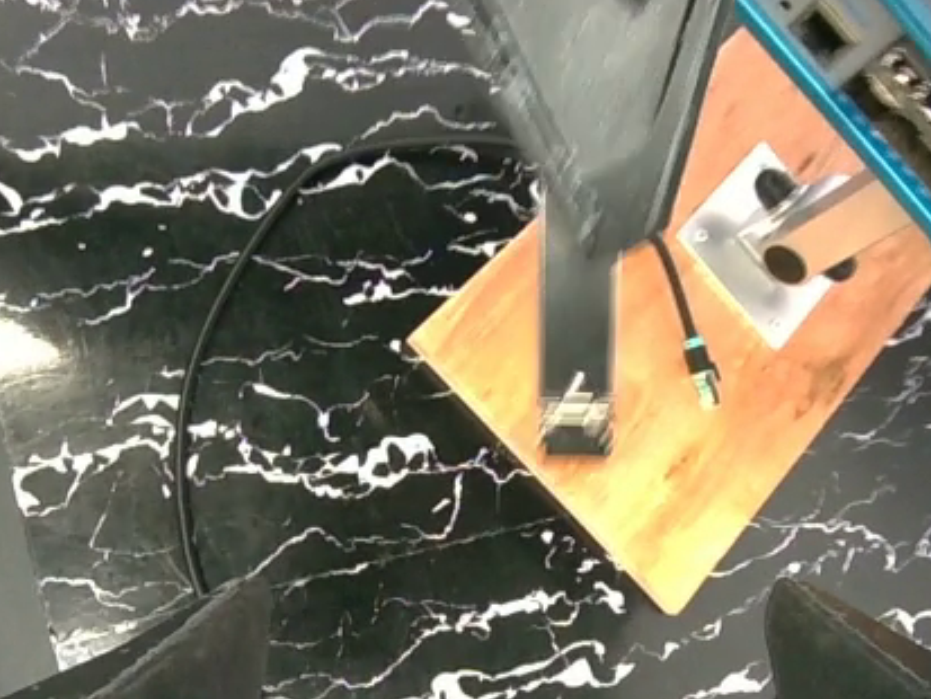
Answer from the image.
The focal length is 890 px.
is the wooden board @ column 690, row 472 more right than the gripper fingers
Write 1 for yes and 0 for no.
1

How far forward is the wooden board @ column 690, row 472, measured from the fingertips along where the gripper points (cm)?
27 cm more.

